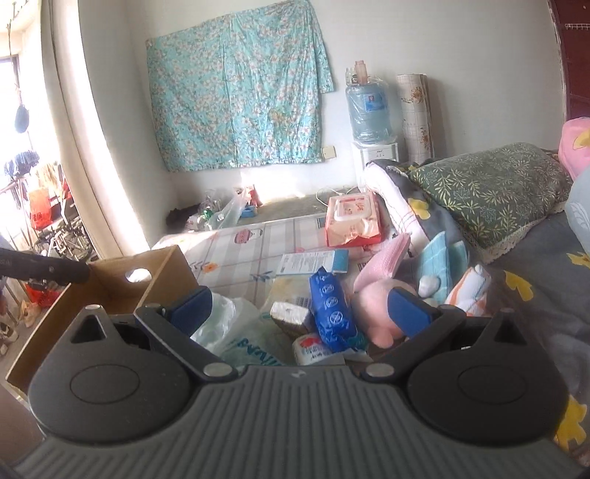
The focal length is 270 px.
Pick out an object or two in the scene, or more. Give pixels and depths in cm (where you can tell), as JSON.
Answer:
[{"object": "box", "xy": [148, 273]}, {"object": "blue pack", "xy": [332, 310], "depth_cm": 33.2}]

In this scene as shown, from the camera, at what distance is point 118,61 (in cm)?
139.2

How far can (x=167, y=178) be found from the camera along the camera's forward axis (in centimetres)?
203.7

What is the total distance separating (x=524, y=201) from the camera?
449mm

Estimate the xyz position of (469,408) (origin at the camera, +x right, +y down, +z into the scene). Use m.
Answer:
(0.035, 0.038, 0.040)

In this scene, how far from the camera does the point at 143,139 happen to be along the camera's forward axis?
174.4 cm

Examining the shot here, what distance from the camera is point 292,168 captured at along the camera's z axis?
2.031 m

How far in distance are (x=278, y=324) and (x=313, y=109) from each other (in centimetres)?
172.6

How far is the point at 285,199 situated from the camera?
7.112 ft

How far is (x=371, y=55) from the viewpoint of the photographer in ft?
5.226

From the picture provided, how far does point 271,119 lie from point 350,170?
0.690 m

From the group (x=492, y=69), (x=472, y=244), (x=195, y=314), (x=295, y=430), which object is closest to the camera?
(x=295, y=430)

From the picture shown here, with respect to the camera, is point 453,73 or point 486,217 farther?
point 453,73

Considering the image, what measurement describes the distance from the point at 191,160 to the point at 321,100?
3.492ft

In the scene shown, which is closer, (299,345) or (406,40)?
(299,345)

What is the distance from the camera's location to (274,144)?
76.18 inches

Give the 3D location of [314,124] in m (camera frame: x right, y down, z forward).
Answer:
(0.106, -0.714, 1.851)

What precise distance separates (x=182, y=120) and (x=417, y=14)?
1.901 m
